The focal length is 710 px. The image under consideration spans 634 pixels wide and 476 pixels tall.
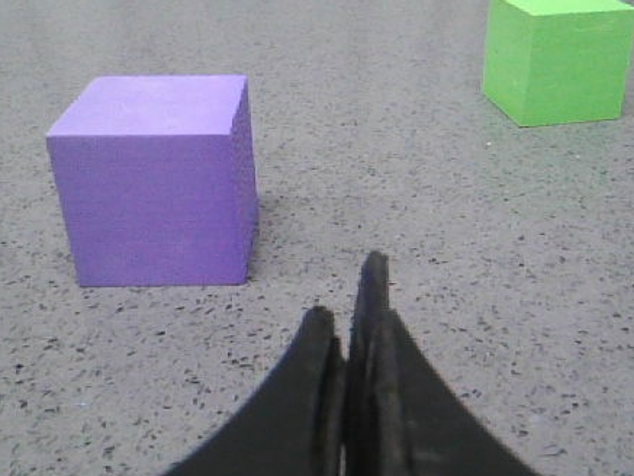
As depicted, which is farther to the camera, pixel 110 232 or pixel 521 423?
pixel 110 232

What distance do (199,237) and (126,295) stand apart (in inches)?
1.33

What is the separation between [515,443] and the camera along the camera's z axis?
0.634 feet

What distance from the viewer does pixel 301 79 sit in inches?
18.33

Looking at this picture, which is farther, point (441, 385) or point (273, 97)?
point (273, 97)

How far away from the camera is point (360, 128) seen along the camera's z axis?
15.30 inches

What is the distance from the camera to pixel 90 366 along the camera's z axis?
22.7 cm

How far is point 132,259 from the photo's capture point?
0.257 meters

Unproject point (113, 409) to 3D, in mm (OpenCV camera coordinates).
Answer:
(-57, 49, 211)

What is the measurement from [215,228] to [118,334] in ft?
0.153

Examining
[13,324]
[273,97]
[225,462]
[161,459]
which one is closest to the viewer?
[225,462]

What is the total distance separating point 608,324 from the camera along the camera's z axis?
235mm

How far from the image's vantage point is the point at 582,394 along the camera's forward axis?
0.208m

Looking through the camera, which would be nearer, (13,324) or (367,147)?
(13,324)

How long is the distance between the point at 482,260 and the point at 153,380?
128mm

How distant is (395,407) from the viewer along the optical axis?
8.7 centimetres

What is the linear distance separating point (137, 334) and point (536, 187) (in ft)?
0.615

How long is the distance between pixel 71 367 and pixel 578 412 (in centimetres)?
15.1

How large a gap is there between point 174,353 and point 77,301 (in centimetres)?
4.9

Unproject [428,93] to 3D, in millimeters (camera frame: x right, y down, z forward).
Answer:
(69, -90, 435)

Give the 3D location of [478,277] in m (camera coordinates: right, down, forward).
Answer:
(0.059, 0.015, 0.261)

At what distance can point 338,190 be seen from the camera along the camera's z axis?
324 millimetres

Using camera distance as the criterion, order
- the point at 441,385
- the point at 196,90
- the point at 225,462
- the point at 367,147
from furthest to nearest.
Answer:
the point at 367,147 > the point at 196,90 > the point at 441,385 > the point at 225,462
